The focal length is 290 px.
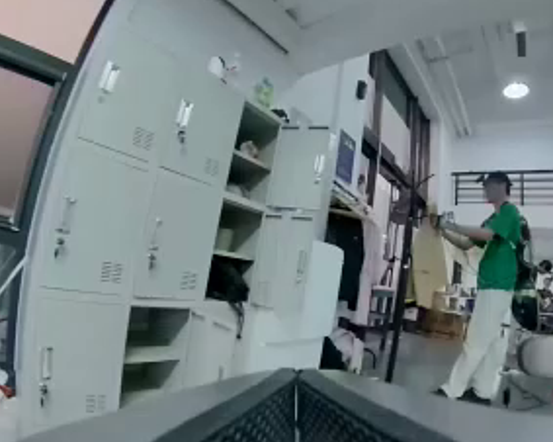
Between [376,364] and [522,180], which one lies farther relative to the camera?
[522,180]

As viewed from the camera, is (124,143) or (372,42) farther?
(372,42)

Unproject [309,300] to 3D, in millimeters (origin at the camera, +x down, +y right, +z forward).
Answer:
(392, 163, 1421)

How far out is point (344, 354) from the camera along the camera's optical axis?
2.15 metres

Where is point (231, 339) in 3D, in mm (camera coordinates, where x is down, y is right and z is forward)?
(386, -148, 919)

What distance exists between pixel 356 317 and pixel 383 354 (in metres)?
1.13

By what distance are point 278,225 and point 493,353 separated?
193.2cm

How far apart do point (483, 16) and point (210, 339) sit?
2153mm

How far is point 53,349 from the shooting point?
71.8 cm

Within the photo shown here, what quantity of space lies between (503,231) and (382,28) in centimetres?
162.5

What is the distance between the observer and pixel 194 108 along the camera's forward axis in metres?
1.07

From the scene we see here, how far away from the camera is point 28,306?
2.229ft

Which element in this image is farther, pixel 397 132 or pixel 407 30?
pixel 397 132

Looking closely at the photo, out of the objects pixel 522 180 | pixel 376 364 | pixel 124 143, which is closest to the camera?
pixel 124 143

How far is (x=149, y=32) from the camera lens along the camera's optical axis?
1.34m

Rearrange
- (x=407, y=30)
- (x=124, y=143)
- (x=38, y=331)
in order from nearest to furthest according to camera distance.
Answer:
(x=38, y=331)
(x=124, y=143)
(x=407, y=30)

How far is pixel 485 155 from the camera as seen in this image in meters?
5.98

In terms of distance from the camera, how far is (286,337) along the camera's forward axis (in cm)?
132.4

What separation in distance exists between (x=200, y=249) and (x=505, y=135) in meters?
7.56

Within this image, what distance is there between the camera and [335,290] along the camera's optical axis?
5.255ft

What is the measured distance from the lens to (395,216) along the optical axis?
2.19 m

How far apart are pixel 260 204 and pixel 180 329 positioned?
668mm

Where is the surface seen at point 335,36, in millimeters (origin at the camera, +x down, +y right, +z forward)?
(-1312, 407, 1880)
